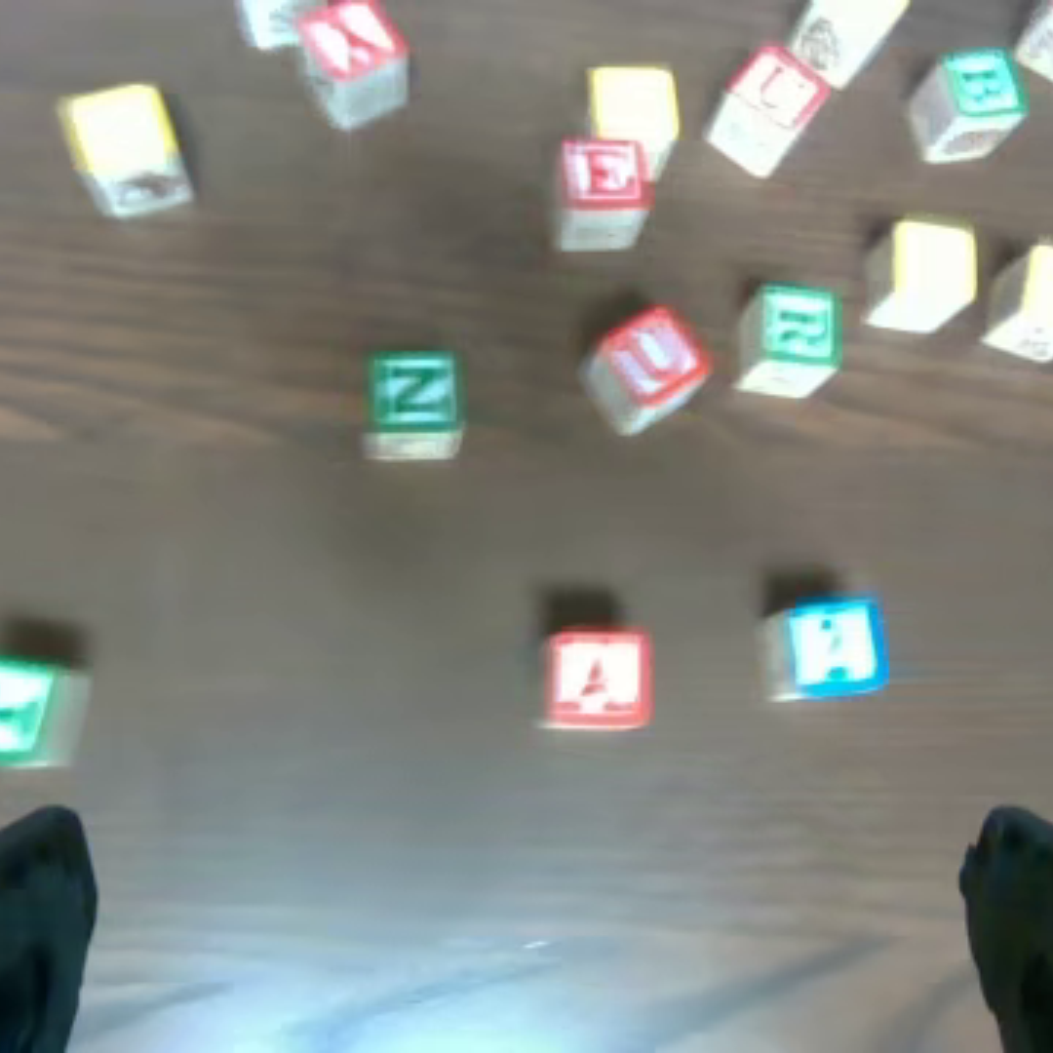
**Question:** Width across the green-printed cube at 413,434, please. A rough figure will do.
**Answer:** about 0.03 m

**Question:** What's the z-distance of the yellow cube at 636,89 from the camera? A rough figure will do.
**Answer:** about 0.35 m

